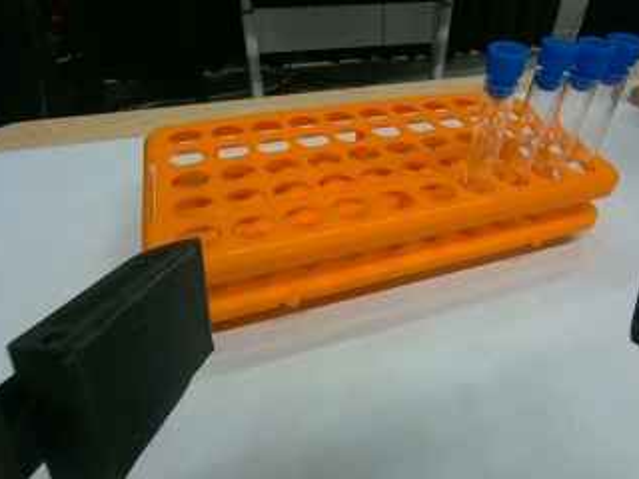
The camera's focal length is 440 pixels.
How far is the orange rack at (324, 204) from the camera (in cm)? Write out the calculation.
Actual size ≈ 24.0 cm
Edges: (144, 229), (614, 171)
Apparent size = √((614 − 144)² + (229 − 171)²) = 474 px
Distance from the camera = focal length × actual size / apparent size = 440 × 24.0 / 474 = 22.3 cm
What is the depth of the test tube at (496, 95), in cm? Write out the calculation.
Actual size ≈ 6.8 cm
Edges: (470, 188), (511, 42)
Apparent size = √((511 − 470)² + (188 − 42)²) = 152 px
Distance from the camera = focal length × actual size / apparent size = 440 × 6.8 / 152 = 19.7 cm
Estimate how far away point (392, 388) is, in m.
0.187
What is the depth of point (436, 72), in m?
1.815
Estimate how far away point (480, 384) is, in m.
0.191
